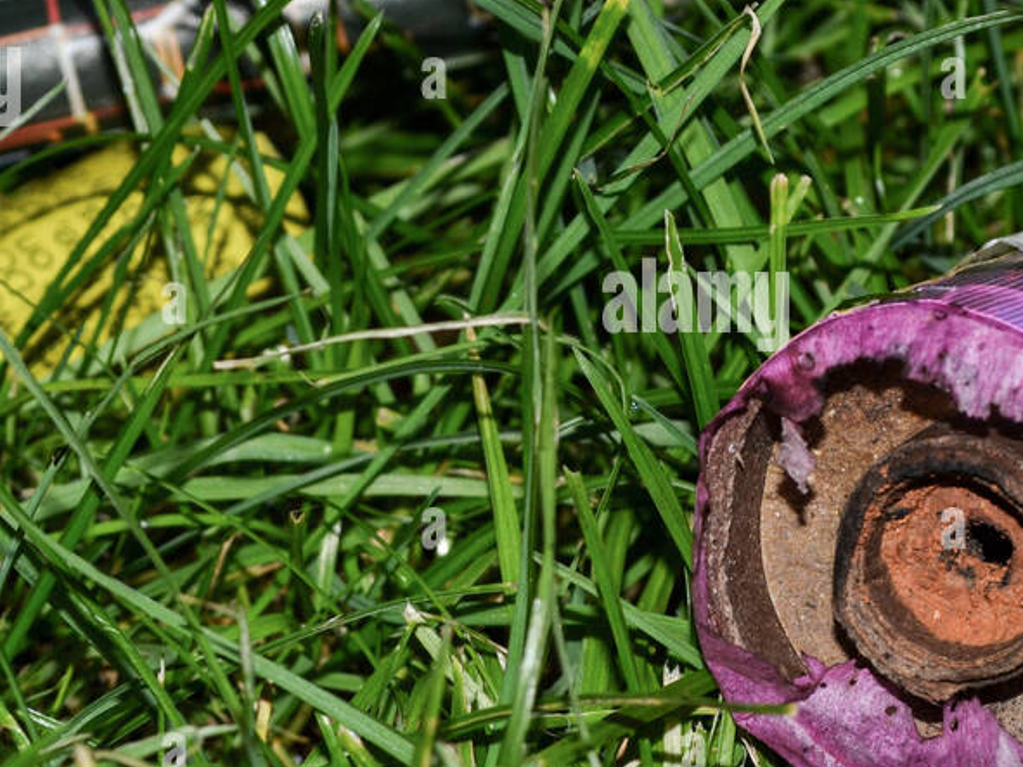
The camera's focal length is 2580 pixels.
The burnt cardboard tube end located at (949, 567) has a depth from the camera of 25.4 cm.
